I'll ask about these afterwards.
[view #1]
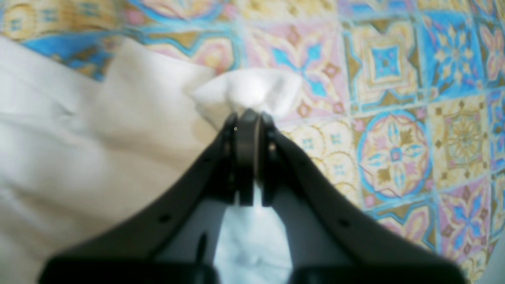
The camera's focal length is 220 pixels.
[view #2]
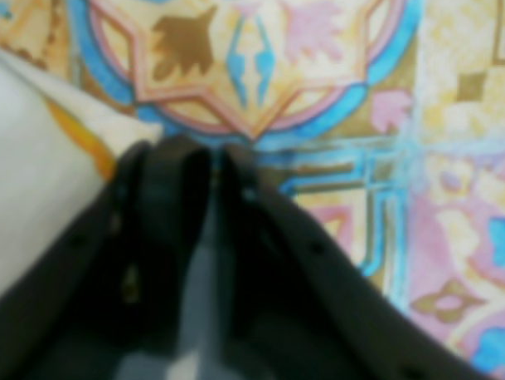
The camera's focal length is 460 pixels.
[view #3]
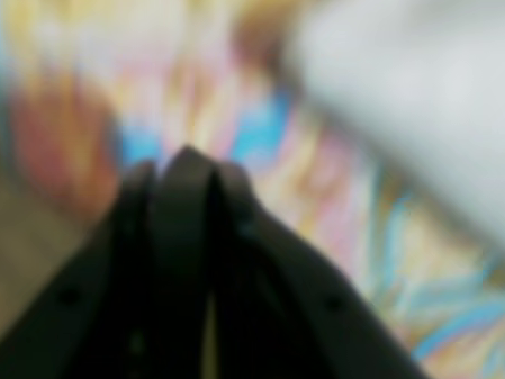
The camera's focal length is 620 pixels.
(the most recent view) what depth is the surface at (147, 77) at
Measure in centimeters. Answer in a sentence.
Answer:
Along the camera's viewing axis, the surface at (147, 77) is 15.3 cm out.
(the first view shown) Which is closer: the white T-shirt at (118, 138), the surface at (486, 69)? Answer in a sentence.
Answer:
Between the white T-shirt at (118, 138) and the surface at (486, 69), the one that comes first in depth is the white T-shirt at (118, 138).
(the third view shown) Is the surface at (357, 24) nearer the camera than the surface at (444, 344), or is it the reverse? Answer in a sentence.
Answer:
Checking the surface at (357, 24) against the surface at (444, 344), the one with less depth is the surface at (357, 24).
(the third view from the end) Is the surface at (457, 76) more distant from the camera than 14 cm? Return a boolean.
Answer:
true
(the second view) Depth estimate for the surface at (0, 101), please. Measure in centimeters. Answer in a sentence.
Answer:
The range from the camera to the surface at (0, 101) is 9.6 cm.
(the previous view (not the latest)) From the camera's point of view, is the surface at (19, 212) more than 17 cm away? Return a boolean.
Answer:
false
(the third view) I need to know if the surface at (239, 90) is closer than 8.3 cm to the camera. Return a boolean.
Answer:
false
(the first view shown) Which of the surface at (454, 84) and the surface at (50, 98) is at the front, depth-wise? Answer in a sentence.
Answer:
Between the surface at (454, 84) and the surface at (50, 98), the lens is nearest to the surface at (50, 98).
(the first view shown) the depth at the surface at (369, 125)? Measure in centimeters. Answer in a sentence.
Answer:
The camera is separated from the surface at (369, 125) by 20.0 cm.
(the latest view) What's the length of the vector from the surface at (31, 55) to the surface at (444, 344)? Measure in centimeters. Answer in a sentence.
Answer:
The segment joining the surface at (31, 55) and the surface at (444, 344) has a length of 14.2 cm.
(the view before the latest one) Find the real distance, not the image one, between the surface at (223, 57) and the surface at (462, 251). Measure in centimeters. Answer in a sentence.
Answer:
The actual distance between the surface at (223, 57) and the surface at (462, 251) is close to 8.1 cm.
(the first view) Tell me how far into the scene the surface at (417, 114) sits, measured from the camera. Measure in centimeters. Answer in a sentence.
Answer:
From the lens, the surface at (417, 114) is about 21.2 cm away.
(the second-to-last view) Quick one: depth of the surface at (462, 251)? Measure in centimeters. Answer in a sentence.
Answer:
The camera is separated from the surface at (462, 251) by 12.9 cm.
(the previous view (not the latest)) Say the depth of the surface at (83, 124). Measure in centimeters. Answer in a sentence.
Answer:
The photo places the surface at (83, 124) at a depth of 10.3 cm.
